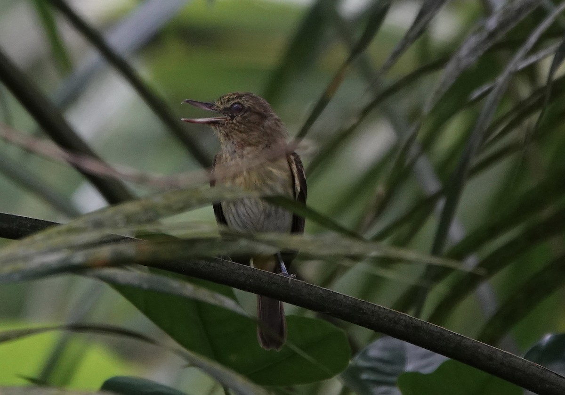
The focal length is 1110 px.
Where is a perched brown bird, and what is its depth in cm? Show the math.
Position in the image: (262, 176)
Edges: (241, 93), (279, 349)
Apparent size = sqrt((279 - 241)**2 + (349 - 93)**2) = 259 px
Real size ~ 15.5 cm
Depth = focal length * real size / apparent size = 1110 * 15.5 / 259 = 66.4 cm
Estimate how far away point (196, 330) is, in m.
0.405
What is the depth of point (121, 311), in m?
0.701
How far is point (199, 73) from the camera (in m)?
0.864
